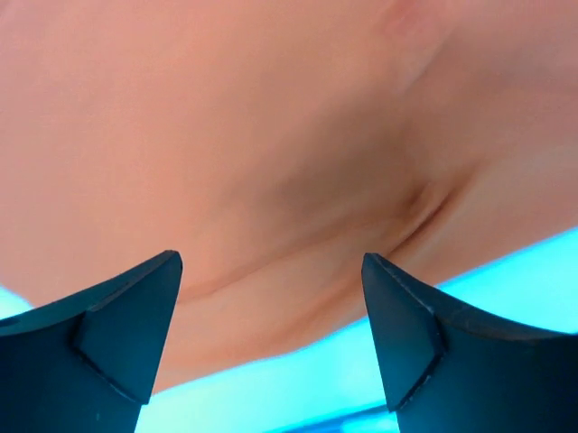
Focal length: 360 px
Operator: How far would I have to move to get from the surface at [446, 392] to the surface at [138, 314] in a straight line? A rough figure will do. Spell it out.
Robot: nine centimetres
Operator: What depth does the camera see the surface at [163, 104] at? A rough figure will do. Spell it out.
Robot: twenty-two centimetres
Operator: Tell me the distance from the camera to the surface at [446, 392]. A rough figure will do. Spell it out.
Robot: seven centimetres
